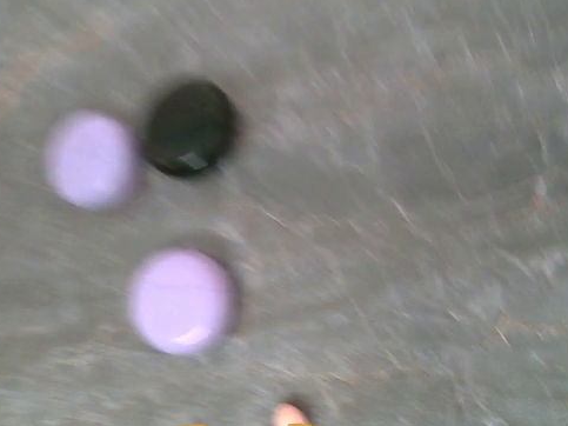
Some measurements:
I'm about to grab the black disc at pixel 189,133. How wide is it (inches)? roughly 2 in
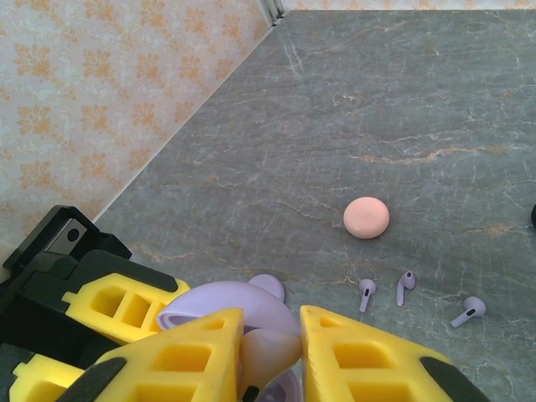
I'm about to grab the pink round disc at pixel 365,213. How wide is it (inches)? roughly 2 in
